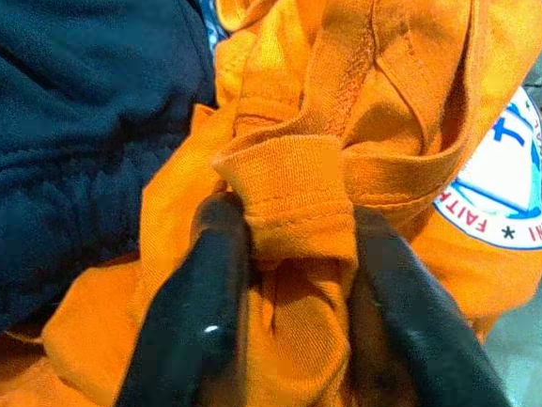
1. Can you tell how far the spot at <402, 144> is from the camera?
About 10.2cm from the camera.
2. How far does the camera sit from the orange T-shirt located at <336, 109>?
About 9.9cm.
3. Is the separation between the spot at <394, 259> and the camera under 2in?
No
